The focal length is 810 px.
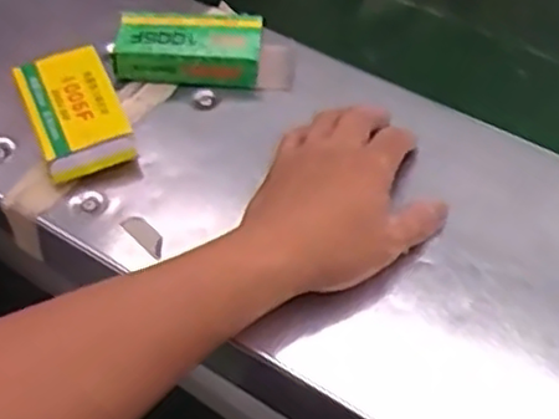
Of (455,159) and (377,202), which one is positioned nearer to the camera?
(377,202)

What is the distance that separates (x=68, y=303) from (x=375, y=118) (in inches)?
9.79

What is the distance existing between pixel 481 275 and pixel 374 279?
0.06m

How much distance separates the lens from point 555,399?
17.50 inches

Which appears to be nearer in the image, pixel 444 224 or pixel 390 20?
pixel 444 224

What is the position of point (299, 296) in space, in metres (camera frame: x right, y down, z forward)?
(0.012, 0.051, 0.467)

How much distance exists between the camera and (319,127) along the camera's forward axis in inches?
21.13

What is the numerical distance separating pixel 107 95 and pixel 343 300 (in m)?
0.23

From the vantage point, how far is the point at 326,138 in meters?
0.52

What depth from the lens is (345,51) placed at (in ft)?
2.70

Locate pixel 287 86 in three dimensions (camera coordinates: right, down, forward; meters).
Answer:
(0.006, -0.092, 0.615)

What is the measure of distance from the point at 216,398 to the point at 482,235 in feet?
0.94

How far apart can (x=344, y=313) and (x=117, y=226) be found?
160 millimetres

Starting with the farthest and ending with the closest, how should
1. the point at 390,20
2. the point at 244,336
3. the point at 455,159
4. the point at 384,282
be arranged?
the point at 390,20 → the point at 455,159 → the point at 384,282 → the point at 244,336

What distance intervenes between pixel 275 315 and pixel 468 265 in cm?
12.6

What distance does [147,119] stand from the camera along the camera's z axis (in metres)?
0.59

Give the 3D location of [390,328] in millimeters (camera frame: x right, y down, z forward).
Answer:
(66, 71, 478)

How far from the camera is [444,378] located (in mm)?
451

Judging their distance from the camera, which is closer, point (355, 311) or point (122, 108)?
point (355, 311)

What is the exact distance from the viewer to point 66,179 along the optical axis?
0.53 metres

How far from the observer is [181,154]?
1.823ft

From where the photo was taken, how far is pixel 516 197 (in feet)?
1.76

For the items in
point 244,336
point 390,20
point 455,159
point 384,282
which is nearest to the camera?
point 244,336
